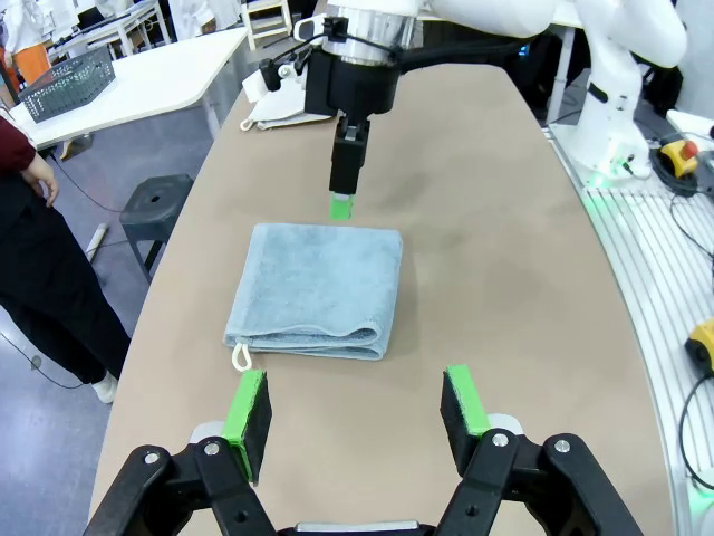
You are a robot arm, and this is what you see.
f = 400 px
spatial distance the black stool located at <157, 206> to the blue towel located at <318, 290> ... 114.7 cm
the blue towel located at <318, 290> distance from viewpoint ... 45.3 cm
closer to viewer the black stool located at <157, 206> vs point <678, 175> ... point <678, 175>
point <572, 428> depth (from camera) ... 33.4 cm
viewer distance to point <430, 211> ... 52.8 cm
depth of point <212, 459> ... 8.9 cm
